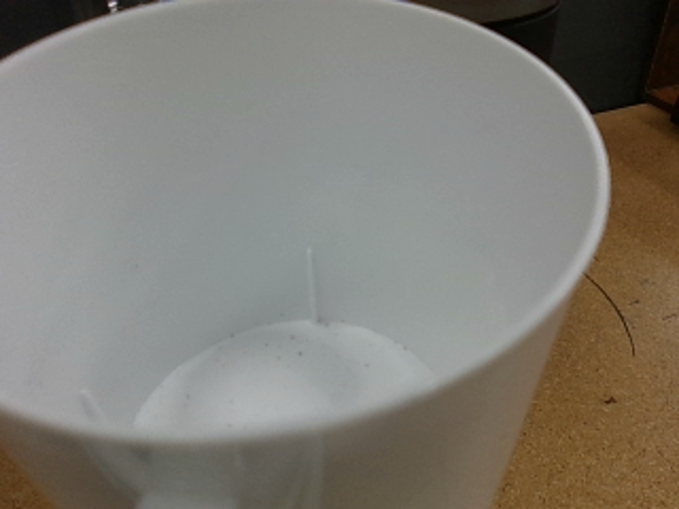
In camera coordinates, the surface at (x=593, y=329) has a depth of 50.0 centimeters.
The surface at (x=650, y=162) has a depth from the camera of 72.4 centimeters.
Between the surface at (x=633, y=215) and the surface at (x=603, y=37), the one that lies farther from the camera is the surface at (x=603, y=37).
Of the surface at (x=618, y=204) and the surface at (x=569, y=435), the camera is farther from the surface at (x=618, y=204).
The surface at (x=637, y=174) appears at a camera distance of 70.1 centimeters.
